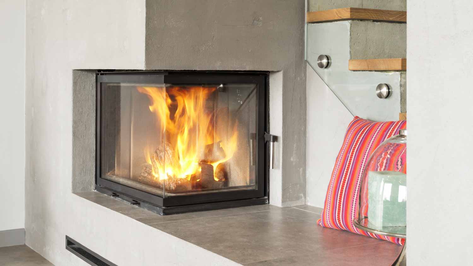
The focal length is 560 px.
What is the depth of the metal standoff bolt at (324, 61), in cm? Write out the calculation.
Edge pixels: (323, 54), (323, 68)
Physical size ≈ 7.6 cm
Size in pixels = 68 - 54 = 14 px
Depth = focal length · physical size / size in pixels = 560 · 7.6 / 14 = 304.0 cm
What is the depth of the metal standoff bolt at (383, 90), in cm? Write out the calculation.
Edge pixels: (375, 91), (391, 91)
Physical size ≈ 7.4 cm
Size in pixels = 391 - 375 = 16 px
Depth = focal length · physical size / size in pixels = 560 · 7.4 / 16 = 259.0 cm
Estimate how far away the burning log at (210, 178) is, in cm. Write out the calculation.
Edge pixels: (207, 162), (207, 189)
Physical size ≈ 14.2 cm
Size in pixels = 189 - 162 = 27 px
Depth = focal length · physical size / size in pixels = 560 · 14.2 / 27 = 294.5 cm
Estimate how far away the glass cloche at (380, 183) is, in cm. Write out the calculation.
Edge pixels: (400, 130), (398, 237)
Physical size ≈ 33.6 cm
Size in pixels = √((400 - 398)² + (237 - 130)²) = 107 px
Depth = focal length · physical size / size in pixels = 560 · 33.6 / 107 = 175.9 cm
